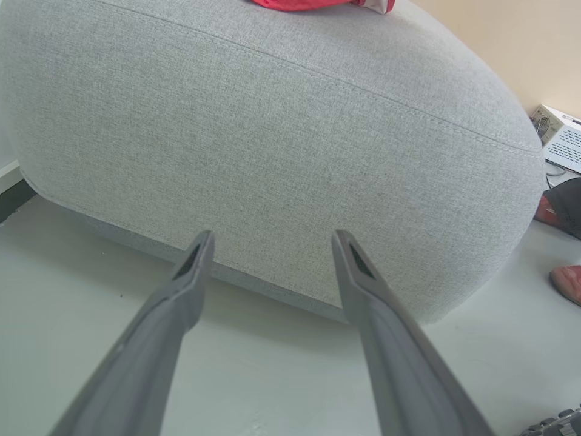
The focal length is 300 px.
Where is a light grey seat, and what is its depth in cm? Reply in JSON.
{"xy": [262, 125], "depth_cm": 23.2}
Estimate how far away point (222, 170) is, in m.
0.253
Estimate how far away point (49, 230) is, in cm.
41.7
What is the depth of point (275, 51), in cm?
22.7
